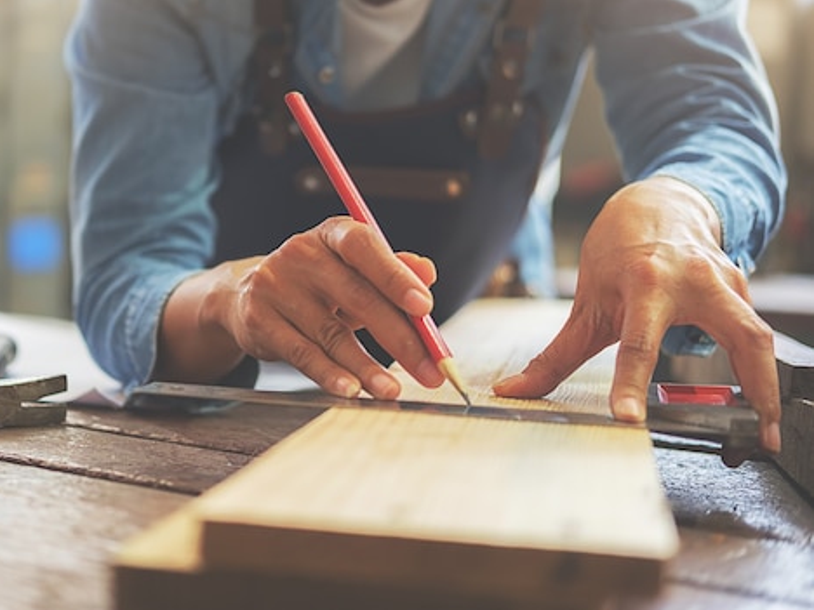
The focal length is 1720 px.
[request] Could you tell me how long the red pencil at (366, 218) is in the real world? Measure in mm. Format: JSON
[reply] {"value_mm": 175}
